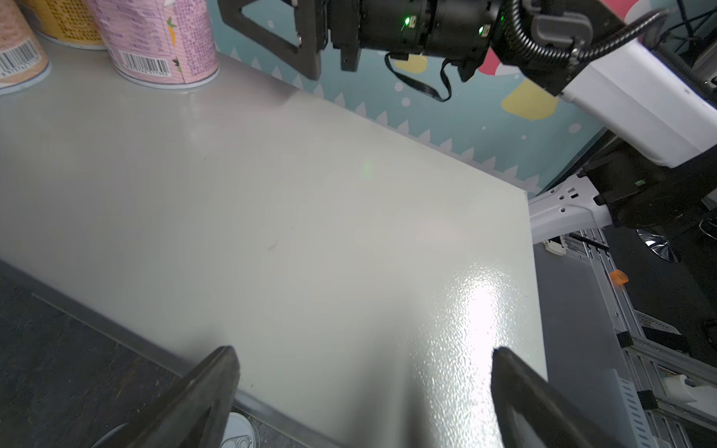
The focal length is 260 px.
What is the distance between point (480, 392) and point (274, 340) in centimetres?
9.7

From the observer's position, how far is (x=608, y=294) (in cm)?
66.2

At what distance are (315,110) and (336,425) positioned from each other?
0.688ft

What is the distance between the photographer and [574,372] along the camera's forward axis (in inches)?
20.49

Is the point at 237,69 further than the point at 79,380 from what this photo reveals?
No

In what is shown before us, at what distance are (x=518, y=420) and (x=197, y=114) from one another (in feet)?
0.787

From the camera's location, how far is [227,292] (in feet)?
0.396

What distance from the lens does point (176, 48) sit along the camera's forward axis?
0.181 m

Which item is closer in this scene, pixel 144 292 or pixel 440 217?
pixel 144 292

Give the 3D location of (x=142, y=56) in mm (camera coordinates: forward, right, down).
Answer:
(179, -153, -111)

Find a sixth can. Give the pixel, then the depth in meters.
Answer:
[236, 433], 0.314 meters

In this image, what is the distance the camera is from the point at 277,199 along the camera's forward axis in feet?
0.520

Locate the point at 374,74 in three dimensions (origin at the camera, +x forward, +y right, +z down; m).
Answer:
(0.596, 0.039, -0.331)

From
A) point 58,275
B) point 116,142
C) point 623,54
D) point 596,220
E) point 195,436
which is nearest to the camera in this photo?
point 195,436

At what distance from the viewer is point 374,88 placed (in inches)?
24.23

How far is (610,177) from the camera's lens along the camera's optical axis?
1.059 ft

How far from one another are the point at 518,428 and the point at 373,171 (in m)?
0.156

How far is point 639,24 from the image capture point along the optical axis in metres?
0.177
